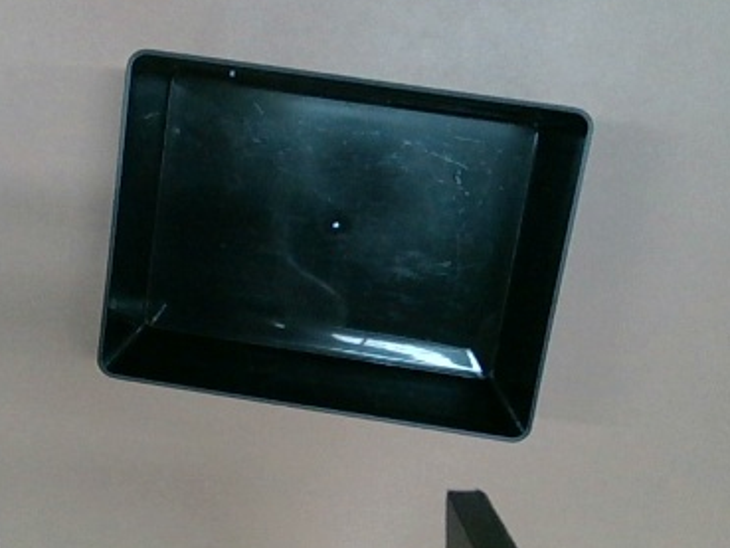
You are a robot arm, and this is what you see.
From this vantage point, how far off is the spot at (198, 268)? In this image, the depth of the spot at (198, 268) is roughly 64.2 centimeters.
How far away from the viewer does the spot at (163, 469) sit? Measured from the camera, the spot at (163, 469) is 68.4 centimeters away.
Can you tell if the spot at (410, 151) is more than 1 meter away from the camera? No
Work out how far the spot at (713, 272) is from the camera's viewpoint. Relative to the camera, the spot at (713, 272) sits at a depth of 65.1 centimeters.
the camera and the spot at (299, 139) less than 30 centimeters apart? No
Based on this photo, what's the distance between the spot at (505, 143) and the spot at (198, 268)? The spot at (505, 143) and the spot at (198, 268) sit about 27.2 centimeters from each other.
